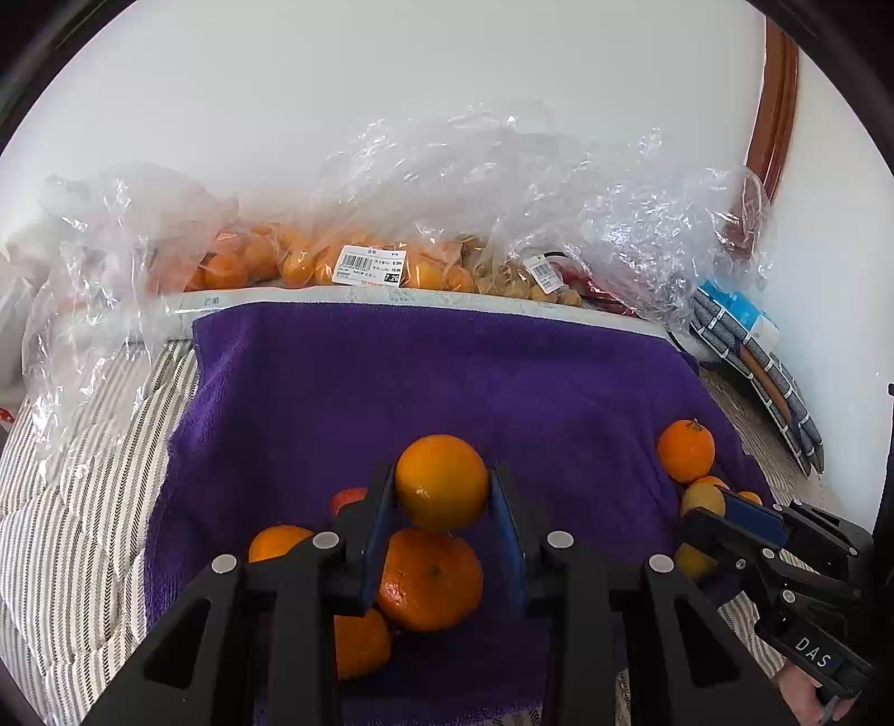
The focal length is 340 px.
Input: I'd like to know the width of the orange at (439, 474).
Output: Approximately 0.030 m.
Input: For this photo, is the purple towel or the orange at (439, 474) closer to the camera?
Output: The orange.
